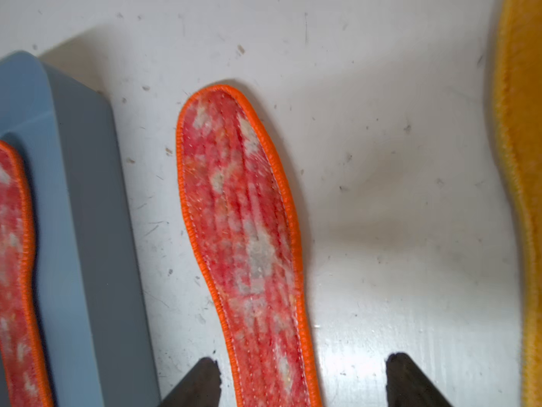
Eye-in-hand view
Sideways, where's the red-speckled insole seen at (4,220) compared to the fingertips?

left 23.9 cm

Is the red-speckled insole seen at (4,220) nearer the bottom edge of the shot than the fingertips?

no

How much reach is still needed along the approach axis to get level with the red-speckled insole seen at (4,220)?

12.4 cm

